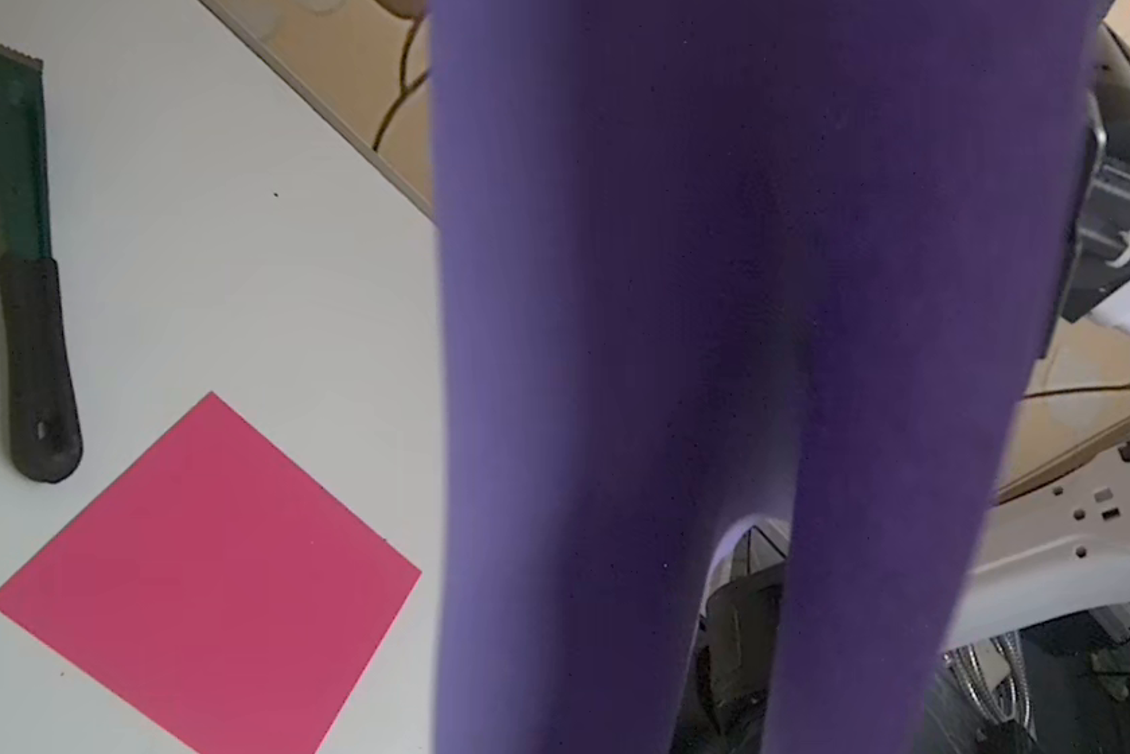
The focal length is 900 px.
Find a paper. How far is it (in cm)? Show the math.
Location: (218, 591)
Edges: (98, 497), (355, 683)
Apparent size = √((355 − 98)² + (683 − 497)²) = 317 px
True size ≈ 14.4 cm
Distance = focal length × true size ÷ apparent size = 900 × 14.4 ÷ 317 = 40.9 cm
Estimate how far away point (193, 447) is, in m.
0.46
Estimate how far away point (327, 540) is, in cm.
48.6
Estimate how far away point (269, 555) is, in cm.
45.8
